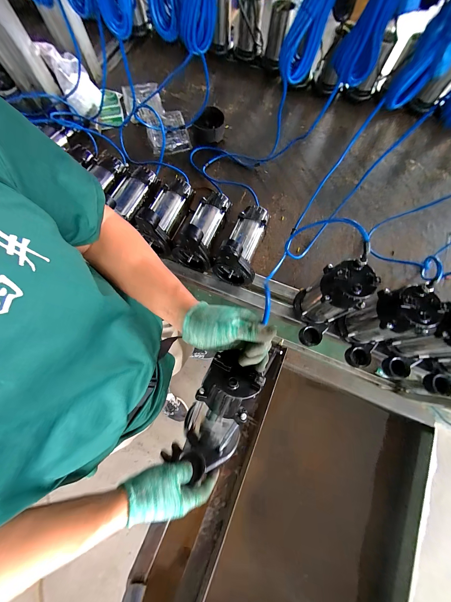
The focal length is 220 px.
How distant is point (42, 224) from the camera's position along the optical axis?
0.731 ft

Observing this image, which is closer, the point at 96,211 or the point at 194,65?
the point at 96,211

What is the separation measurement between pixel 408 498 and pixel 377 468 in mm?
87

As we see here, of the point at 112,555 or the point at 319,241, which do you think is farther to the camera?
the point at 112,555

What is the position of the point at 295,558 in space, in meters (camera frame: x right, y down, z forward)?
(0.208, 0.764, 0.657)

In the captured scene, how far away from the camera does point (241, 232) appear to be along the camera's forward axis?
25.03 inches

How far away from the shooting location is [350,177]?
82.3 centimetres

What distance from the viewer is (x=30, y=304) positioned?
18.8 cm

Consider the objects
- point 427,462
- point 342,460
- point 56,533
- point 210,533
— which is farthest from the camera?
point 342,460

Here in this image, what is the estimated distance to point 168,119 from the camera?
0.822 m

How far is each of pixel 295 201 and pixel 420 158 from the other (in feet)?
1.908

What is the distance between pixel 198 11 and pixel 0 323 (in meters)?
0.639

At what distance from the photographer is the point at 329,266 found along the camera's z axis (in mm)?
493

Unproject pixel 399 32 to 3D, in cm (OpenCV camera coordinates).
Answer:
(59.8, -92.4, 76.2)

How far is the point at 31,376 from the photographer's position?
18.9 cm

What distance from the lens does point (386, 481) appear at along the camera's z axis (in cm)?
63.6

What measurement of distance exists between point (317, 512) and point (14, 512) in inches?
32.27

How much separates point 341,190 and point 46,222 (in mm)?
841

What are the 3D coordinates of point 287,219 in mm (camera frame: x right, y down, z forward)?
(210, -277, 753)

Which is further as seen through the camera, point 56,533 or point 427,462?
point 427,462

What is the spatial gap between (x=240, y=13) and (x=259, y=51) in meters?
0.155

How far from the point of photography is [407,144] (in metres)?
0.875

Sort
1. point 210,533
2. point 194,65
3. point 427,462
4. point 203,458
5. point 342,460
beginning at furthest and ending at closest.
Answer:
point 194,65, point 342,460, point 427,462, point 210,533, point 203,458
